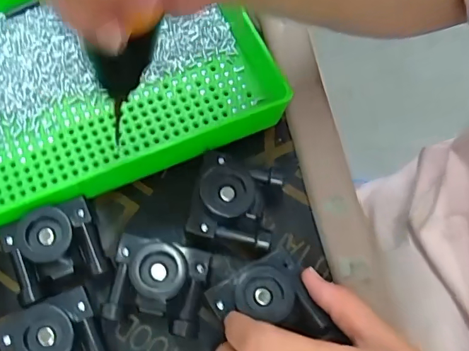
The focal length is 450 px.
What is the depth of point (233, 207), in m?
0.258
